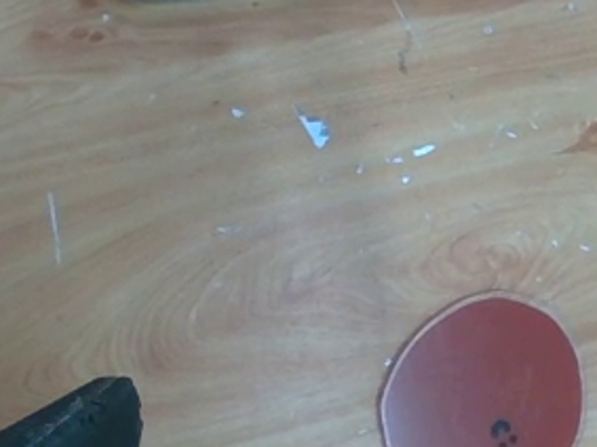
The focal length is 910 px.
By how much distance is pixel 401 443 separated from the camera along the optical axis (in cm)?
32.7

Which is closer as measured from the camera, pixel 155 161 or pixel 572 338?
pixel 155 161

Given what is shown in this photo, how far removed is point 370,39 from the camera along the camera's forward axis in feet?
1.09

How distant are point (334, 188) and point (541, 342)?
0.10 meters

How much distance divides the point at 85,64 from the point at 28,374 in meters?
0.10

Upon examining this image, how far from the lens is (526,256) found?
34.8 cm

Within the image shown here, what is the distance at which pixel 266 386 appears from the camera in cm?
31.3

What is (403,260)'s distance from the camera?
332mm

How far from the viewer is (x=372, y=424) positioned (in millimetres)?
324

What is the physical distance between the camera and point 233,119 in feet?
1.03

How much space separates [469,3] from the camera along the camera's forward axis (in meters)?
0.35

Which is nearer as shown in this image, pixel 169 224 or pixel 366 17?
pixel 169 224

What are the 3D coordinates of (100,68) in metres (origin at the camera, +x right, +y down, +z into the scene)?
(-0.063, -0.049, 0.303)

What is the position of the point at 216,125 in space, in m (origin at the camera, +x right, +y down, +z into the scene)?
(-0.027, -0.032, 0.313)

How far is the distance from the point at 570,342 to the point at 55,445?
0.28 m

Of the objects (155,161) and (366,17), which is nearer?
(155,161)

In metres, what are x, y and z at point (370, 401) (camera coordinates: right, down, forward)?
(0.026, 0.064, 0.324)

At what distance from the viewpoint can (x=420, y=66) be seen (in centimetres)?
33.8

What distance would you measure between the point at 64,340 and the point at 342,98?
126 mm

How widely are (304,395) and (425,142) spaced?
102mm

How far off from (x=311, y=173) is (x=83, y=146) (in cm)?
7.7
